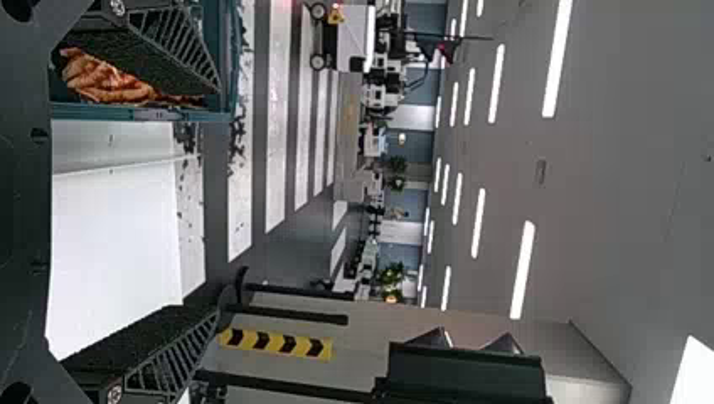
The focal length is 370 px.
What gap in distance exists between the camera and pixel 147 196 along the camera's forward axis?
565 mm

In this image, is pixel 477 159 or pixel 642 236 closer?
pixel 642 236

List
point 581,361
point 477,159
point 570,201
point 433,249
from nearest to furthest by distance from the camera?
point 581,361, point 570,201, point 477,159, point 433,249

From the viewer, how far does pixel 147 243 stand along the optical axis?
1.882ft

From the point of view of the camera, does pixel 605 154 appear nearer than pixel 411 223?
Yes

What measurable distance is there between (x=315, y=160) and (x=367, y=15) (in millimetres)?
1934

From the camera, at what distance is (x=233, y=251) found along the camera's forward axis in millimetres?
2678

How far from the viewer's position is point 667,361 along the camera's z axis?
201.3 centimetres

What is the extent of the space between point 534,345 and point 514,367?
3.892 feet

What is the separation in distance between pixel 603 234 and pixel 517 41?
11.750 ft

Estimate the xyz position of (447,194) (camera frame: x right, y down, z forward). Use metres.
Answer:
(2.499, -0.163, 10.169)

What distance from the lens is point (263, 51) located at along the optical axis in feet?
9.462

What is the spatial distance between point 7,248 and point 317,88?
495.2cm

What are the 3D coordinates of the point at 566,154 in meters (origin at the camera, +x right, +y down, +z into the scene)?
(1.964, -0.435, 3.405)

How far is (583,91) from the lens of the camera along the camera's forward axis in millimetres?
3204

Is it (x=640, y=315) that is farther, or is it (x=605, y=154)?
(x=605, y=154)

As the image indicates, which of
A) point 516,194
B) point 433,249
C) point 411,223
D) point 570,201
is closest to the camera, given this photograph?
point 570,201

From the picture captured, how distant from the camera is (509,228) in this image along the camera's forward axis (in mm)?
4867

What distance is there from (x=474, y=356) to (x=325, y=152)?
4.386 m

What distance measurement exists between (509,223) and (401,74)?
639.4 centimetres

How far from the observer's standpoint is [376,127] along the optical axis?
9541 mm

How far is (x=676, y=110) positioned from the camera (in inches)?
82.82

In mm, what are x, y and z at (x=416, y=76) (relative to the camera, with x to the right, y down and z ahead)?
(2244, -4668, 13738)
